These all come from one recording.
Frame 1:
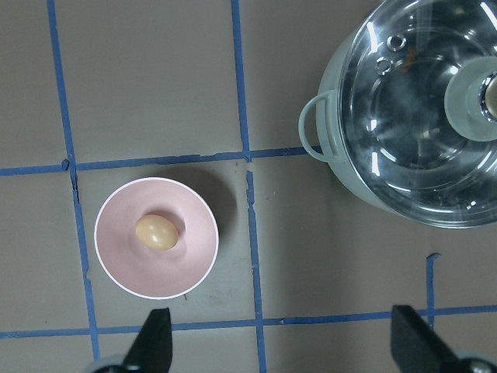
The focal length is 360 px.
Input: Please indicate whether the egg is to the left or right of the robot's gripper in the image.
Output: left
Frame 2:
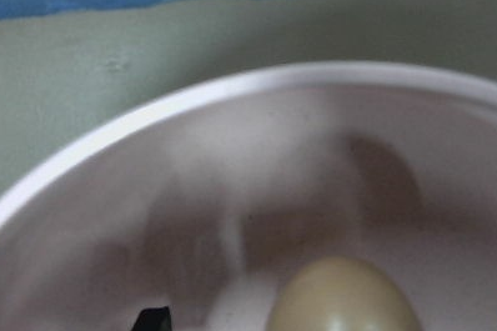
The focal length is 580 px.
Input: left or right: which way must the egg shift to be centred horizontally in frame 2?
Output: left
